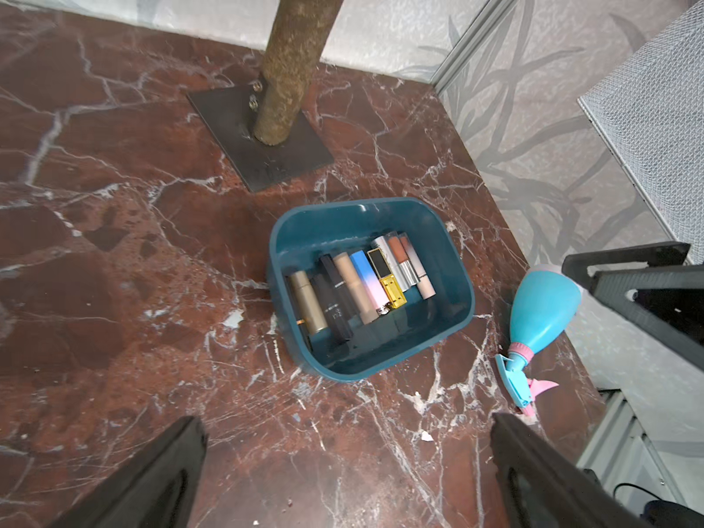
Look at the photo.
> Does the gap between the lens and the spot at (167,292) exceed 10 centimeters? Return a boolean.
true
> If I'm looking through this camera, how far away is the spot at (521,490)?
Estimated at 8.1 centimeters.
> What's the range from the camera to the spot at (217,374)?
It's roughly 26.4 centimeters from the lens.
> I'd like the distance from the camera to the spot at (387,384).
Maybe 34.5 centimeters.
